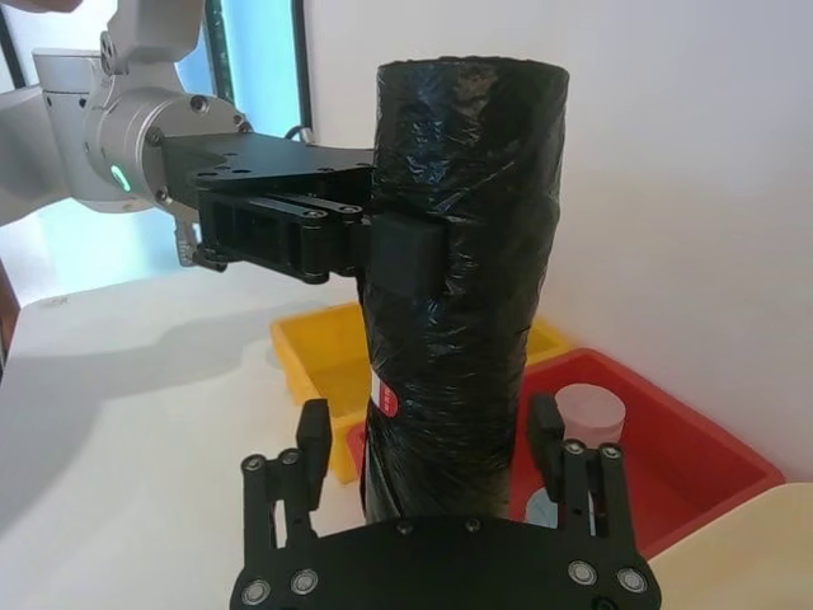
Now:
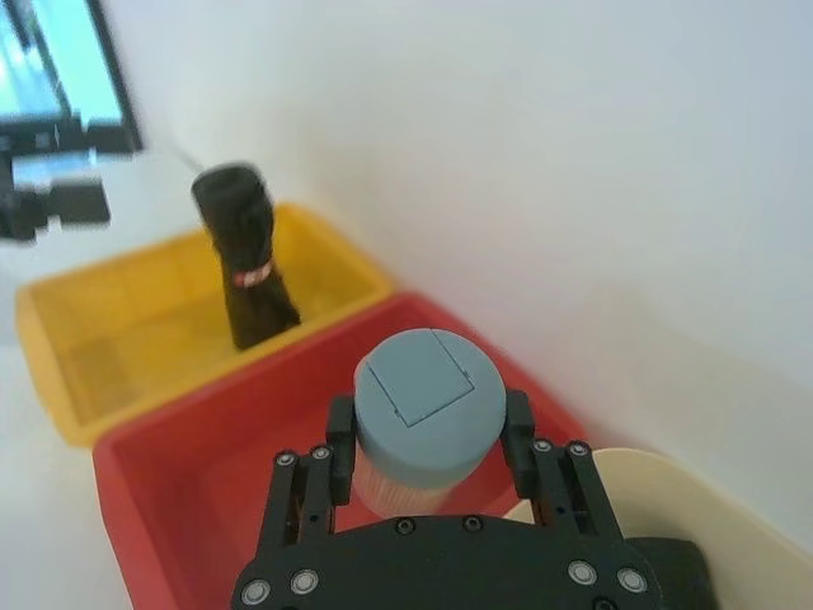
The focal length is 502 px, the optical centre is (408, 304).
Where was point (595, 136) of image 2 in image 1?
[783, 204]
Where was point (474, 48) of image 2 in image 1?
[668, 145]
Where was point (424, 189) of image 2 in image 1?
[609, 259]
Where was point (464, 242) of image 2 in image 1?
[646, 302]
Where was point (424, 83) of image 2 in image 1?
[618, 173]
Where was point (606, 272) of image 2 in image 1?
[796, 319]
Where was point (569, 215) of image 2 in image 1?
[757, 271]
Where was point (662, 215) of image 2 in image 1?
out of view
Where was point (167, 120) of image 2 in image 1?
hidden
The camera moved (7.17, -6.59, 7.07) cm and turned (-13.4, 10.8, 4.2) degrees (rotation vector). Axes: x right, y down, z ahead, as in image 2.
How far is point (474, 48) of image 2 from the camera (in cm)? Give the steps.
Same point in image 1: (668, 145)
Lens distortion: small
Corrected for the turn = (668, 145) rotated by (13.4, -10.8, -4.2) degrees = (562, 5)
Shift in x = 562 - 474 = 88 px
Pixels from centre = 562 - 408 = 154 px
Depth = (focal length × move right - pixels from centre × move ahead) / shift = (502 × 7.17 - 154 × 7.07) / 88 = (3599.34 - 1088.78) / 88 = 2510.56 / 88 = 28.5 cm
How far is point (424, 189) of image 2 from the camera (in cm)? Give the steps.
Same point in image 1: (609, 259)
Lens distortion: small
Corrected for the turn = (609, 259) rotated by (13.4, -10.8, -4.2) degrees = (505, 130)
Shift in x = 505 - 424 = 81 px
Pixels from centre = 505 - 408 = 97 px
Depth = (focal length × move right - pixels from centre × move ahead) / shift = (502 × 7.17 - 97 × 7.07) / 81 = (3599.34 - 685.79) / 81 = 2913.55 / 81 = 36.0 cm
